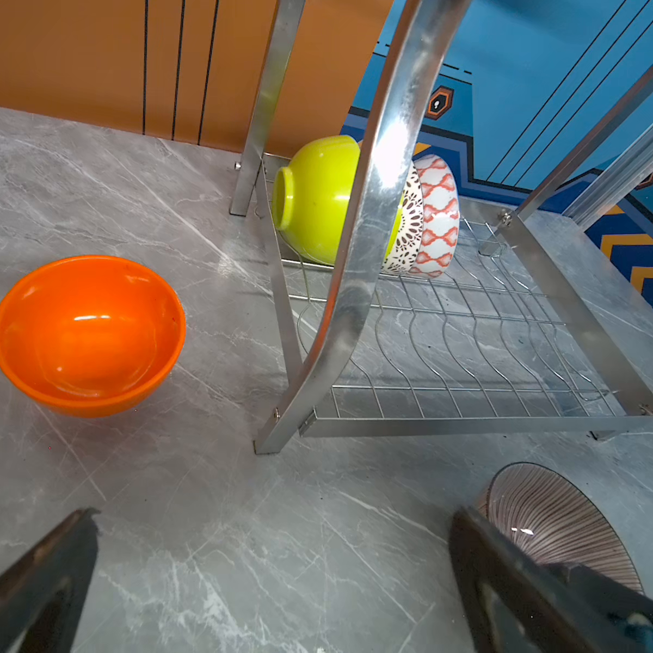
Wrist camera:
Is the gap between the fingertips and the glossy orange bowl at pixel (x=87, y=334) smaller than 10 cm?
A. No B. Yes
A
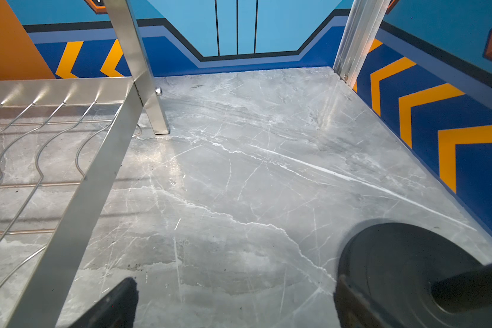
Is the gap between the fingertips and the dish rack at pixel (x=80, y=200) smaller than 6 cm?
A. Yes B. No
B
